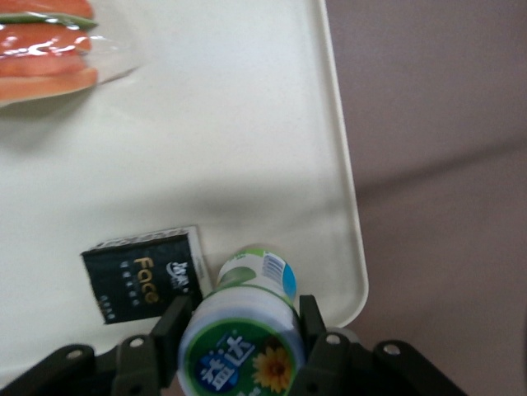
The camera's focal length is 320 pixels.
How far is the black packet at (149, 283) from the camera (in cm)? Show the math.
Physical span ≈ 5.5 cm
Opposite edges: (139, 235), (156, 316)
Apparent span = √((156 - 139)² + (316 - 235)²) = 83 px
Distance = focal length · physical span / apparent span = 320 · 5.5 / 83 = 21.2 cm
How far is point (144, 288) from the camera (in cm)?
20.7
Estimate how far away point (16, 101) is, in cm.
16.0
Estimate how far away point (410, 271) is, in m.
0.23
